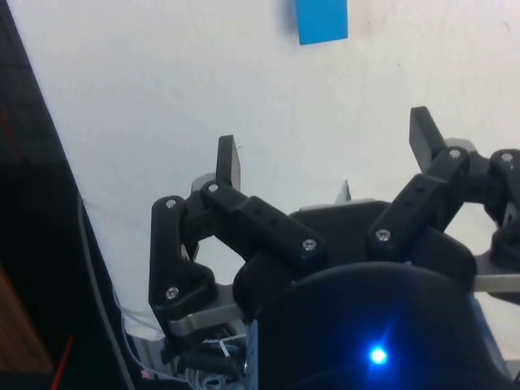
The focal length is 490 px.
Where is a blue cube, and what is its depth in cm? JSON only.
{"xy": [322, 19], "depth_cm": 48.4}
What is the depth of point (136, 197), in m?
0.709
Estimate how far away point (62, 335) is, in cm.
114.4
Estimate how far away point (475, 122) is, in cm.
61.1
